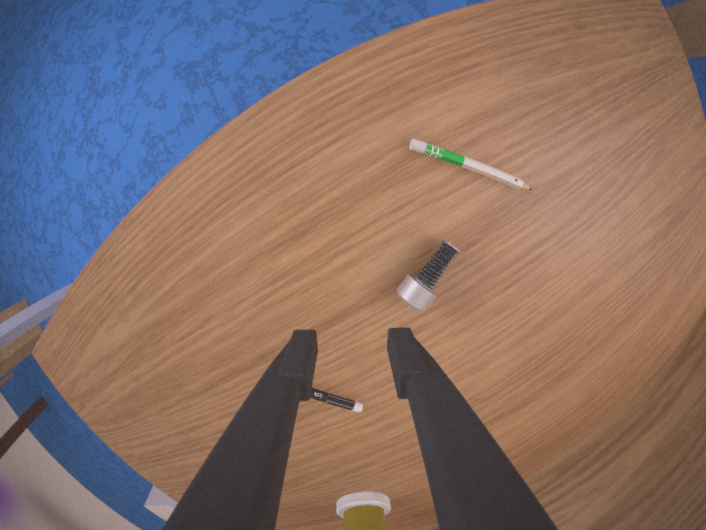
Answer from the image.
From the pencil located at (467, 163) to the spot at (310, 213) it is 13.8 centimeters.
Out of the marker located at (335, 400) and the pencil located at (467, 163), the one further from the camera is the marker.
Comparing how far the spot at (106, 95) and the bolt located at (426, 278) are from the camera, the nearer is the bolt located at (426, 278).
